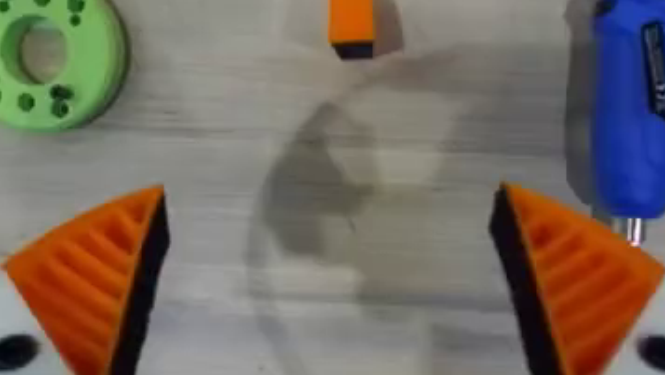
point (304, 359) distance from lens ... 0.395 m.
point (408, 305) depth from viewpoint ... 0.388 m.
point (0, 25) → point (408, 305) length ... 0.272 m.
point (500, 40) camera depth ... 0.370 m.
3D dist point (500, 40) to point (548, 51) ... 0.027 m.
point (142, 71) camera depth ... 0.383 m.
